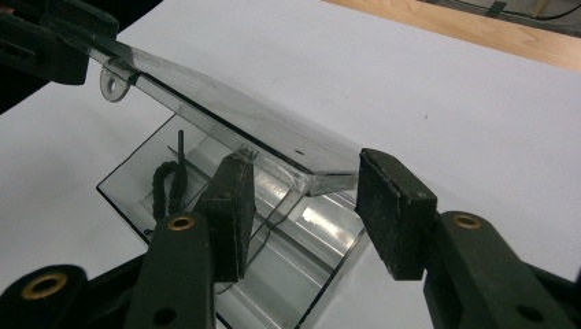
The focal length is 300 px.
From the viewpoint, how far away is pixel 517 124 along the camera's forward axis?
23.5 centimetres

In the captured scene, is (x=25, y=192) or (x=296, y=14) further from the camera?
(x=296, y=14)

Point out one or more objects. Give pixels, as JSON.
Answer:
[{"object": "lid", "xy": [226, 108]}]

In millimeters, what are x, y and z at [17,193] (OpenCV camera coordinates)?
(-278, 30, 302)

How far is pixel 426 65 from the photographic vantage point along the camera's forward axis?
11.27 inches

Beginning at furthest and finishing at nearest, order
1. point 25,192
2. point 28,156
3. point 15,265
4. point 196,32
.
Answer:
point 196,32 → point 28,156 → point 25,192 → point 15,265

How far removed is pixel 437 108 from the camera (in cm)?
25.7

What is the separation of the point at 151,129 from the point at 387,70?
248 millimetres

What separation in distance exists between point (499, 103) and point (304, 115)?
16.5cm

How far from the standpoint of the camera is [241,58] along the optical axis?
1.130 feet

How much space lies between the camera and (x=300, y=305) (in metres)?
0.20

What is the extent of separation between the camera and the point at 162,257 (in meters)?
0.06

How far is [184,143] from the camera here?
270 millimetres

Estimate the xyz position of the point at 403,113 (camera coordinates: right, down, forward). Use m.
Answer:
(0.100, -0.045, 0.261)

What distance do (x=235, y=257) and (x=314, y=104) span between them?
22.9cm

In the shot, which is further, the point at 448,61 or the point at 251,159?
the point at 448,61

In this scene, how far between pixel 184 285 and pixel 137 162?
215 millimetres

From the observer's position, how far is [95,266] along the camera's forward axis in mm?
241
